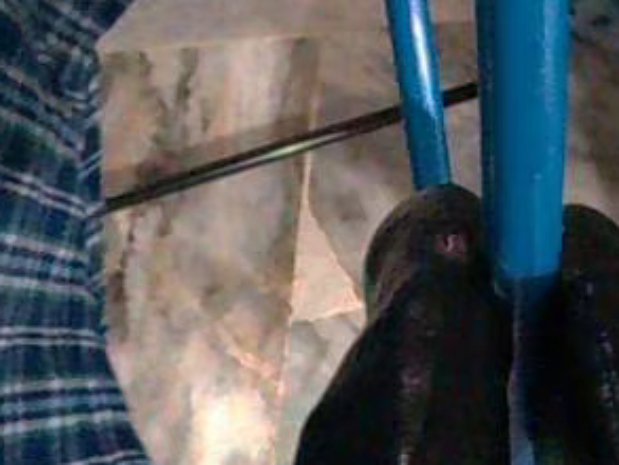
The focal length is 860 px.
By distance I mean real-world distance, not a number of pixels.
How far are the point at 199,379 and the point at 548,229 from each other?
0.722 meters

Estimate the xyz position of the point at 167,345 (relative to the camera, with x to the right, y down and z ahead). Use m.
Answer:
(-0.121, 0.100, 0.784)

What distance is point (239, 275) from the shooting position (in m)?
0.804

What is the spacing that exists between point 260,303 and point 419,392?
28.98 inches

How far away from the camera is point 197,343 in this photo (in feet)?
2.573

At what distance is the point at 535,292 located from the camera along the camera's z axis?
0.076 metres

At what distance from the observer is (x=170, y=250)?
812 mm

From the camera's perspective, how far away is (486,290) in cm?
7.5

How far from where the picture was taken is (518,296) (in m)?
0.076

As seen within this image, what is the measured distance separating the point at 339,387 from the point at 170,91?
82.1cm

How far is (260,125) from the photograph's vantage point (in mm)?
851

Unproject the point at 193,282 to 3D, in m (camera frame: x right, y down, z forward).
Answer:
(-0.102, 0.045, 0.802)

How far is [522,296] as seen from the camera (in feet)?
0.250

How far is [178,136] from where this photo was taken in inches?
33.39

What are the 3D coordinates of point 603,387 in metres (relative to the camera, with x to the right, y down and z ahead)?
(0.023, 0.012, 0.063)

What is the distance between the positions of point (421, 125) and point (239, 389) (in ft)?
2.144
